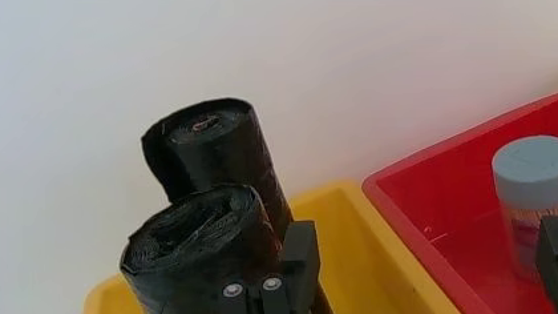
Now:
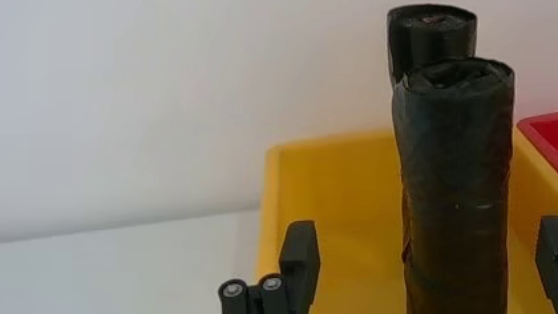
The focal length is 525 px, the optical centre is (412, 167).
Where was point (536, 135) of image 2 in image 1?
[380, 194]
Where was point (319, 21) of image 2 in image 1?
[100, 137]
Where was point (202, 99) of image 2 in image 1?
out of view
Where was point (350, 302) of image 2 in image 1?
out of view
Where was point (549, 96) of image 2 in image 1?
[394, 141]
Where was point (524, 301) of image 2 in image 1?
out of view
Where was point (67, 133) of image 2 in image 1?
out of view
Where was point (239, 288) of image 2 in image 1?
on the gripper
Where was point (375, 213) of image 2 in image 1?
out of view
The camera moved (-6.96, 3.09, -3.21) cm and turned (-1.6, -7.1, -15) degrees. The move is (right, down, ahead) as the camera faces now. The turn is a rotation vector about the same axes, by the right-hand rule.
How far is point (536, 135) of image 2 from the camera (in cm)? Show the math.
Same point in image 1: (380, 194)
Lens distortion: small
With the camera's turn undone = (380, 194) rotated by (1.6, 7.1, 15) degrees = (440, 179)
Parallax in x = 440 - 536 = -96 px
Pixels from centre = 440 - 412 = 28 px
Depth = (focal length * move right - pixels from centre * move ahead) / parallax = (525 * (-6.96) - 28 * (-3.21)) / (-96) = (-3654 - (-89.88)) / (-96) = -3564.12 / (-96) = 37.1 cm
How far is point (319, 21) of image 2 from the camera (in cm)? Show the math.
Same point in image 1: (100, 137)
Lens distortion: small
With the camera's turn undone = (100, 137) rotated by (1.6, 7.1, 15) degrees = (199, 58)
Parallax in x = 199 - 319 = -120 px
Pixels from centre = 199 - 412 = -213 px
Depth = (focal length * move right - pixels from centre * move ahead) / parallax = (525 * (-6.96) - (-213) * (-3.21)) / (-120) = (-3654 - 683.73) / (-120) = -4337.73 / (-120) = 36.1 cm
